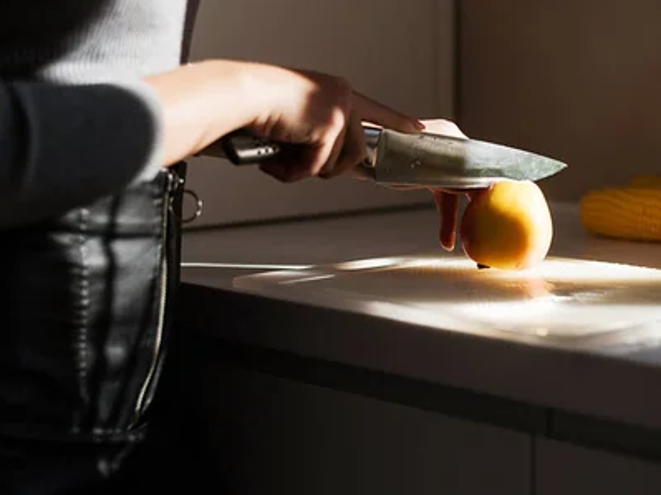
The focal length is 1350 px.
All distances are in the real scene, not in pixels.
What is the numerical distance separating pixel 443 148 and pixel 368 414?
0.21m

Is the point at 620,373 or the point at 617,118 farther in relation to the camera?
the point at 617,118

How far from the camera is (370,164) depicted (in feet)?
3.27

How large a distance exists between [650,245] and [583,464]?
58 centimetres

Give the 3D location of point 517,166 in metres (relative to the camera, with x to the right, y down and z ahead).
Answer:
(0.15, -0.07, 1.08)

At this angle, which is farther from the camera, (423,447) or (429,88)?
(429,88)

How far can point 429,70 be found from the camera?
181cm

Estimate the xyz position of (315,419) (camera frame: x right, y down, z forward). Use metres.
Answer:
(-0.01, 0.13, 1.02)

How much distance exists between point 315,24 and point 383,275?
0.63m

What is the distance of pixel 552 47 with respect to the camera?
1.72m

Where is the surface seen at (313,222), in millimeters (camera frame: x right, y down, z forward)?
(-20, -31, 1657)

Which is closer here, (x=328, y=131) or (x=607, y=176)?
(x=328, y=131)

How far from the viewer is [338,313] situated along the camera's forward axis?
3.18 feet

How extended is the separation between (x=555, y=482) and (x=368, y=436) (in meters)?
0.17

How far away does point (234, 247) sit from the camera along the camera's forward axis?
54.7 inches

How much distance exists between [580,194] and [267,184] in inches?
15.8

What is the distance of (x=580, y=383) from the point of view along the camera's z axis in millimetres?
810

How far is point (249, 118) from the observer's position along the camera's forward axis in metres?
0.88

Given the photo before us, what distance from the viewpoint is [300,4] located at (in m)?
1.63

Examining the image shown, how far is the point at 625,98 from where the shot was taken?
5.38ft

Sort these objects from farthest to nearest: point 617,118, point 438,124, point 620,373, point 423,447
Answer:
point 617,118 > point 438,124 > point 423,447 > point 620,373

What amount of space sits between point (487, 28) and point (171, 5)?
99 cm

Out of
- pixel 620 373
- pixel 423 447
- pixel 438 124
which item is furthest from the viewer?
pixel 438 124
